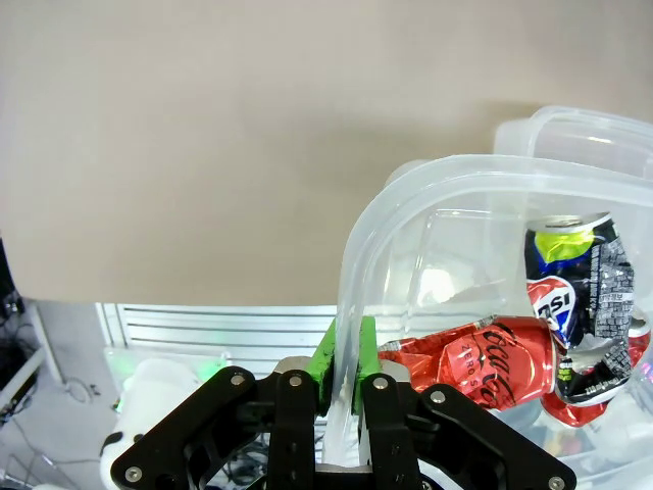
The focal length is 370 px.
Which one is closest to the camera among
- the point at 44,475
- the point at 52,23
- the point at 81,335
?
the point at 52,23

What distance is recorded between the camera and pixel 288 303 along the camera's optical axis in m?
0.41

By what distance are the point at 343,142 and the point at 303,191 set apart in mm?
62

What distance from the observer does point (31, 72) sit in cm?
29.5

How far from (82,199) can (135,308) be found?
26.7cm

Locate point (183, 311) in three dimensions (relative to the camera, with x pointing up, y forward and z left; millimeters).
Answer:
(-99, 564, 232)

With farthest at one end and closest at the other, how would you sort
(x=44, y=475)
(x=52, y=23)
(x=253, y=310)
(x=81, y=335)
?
(x=44, y=475)
(x=81, y=335)
(x=253, y=310)
(x=52, y=23)

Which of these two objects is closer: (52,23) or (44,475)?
(52,23)

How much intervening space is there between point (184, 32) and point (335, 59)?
0.500 ft

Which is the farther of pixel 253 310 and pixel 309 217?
pixel 253 310

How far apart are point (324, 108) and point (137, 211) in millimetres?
225

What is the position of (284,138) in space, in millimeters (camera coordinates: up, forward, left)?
(108, 343, 41)

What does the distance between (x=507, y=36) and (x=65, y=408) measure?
2.35 meters

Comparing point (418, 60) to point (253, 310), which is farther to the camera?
point (253, 310)

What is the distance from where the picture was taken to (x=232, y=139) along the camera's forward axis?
1.120ft

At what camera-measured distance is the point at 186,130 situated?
0.34 m

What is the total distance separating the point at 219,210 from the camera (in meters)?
0.37

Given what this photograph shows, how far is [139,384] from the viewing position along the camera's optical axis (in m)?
0.55

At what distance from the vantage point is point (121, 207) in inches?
14.17

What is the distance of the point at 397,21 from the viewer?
0.30m

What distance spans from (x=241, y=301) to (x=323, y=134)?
20.2cm

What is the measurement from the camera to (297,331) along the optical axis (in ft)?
1.89

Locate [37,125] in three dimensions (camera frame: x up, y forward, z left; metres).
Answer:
(0.146, 0.318, 0.337)
